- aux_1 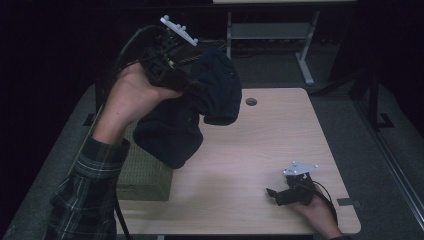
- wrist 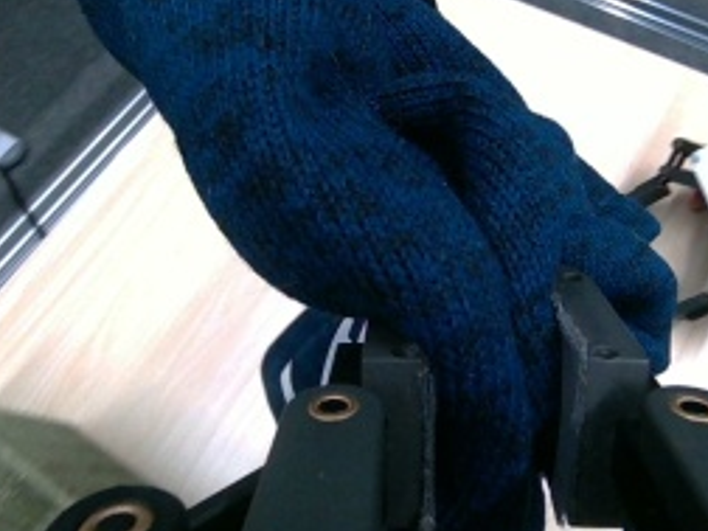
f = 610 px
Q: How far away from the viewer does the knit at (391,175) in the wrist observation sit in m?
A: 0.085 m
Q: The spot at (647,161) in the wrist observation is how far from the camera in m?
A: 0.501 m
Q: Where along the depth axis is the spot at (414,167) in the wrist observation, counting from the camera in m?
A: 0.088 m
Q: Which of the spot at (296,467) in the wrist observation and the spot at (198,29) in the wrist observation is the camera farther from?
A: the spot at (198,29) in the wrist observation
